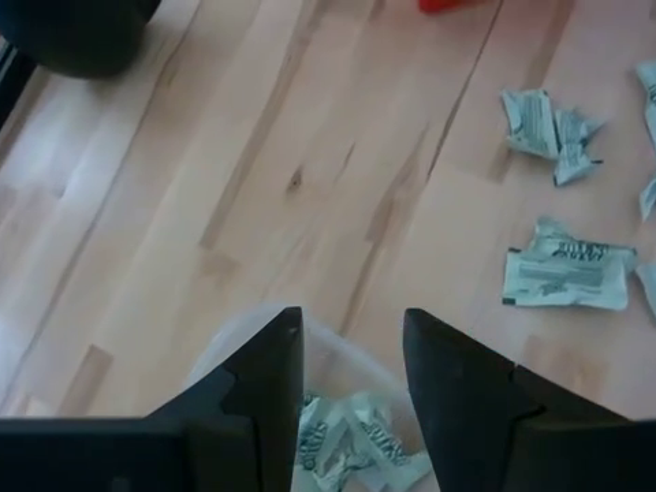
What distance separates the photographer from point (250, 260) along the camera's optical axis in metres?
0.300

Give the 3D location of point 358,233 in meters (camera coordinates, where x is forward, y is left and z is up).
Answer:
(0.289, -0.020, 0.008)

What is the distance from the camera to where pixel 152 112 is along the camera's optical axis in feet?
1.136

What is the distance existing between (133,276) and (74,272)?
0.051m

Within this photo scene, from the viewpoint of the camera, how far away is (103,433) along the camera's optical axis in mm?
34

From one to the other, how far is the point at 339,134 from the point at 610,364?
213 mm

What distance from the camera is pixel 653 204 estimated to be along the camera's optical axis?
0.839 feet

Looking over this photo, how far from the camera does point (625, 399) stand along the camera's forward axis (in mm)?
237

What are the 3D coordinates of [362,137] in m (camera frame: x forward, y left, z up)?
(0.304, -0.024, 0.074)

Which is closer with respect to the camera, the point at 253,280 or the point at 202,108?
the point at 253,280

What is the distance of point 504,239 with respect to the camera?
27.0cm

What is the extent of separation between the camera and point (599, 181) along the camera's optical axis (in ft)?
0.874

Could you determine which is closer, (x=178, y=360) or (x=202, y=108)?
(x=178, y=360)

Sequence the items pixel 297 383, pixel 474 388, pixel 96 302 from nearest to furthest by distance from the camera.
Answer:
pixel 474 388, pixel 297 383, pixel 96 302

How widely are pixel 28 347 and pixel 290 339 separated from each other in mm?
323

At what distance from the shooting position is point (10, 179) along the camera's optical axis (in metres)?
0.360

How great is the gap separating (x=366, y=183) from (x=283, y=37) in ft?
0.456
